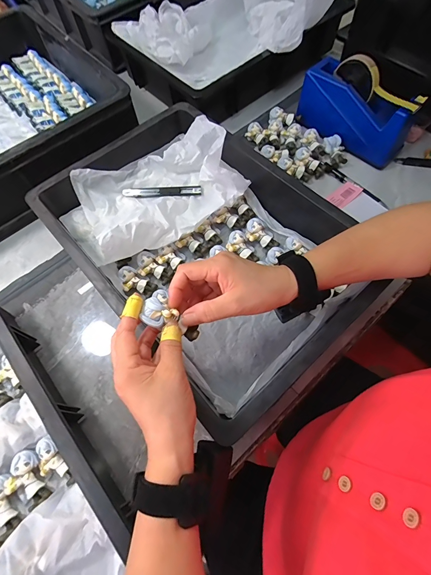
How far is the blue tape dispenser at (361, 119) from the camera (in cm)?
51.5
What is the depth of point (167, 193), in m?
0.504
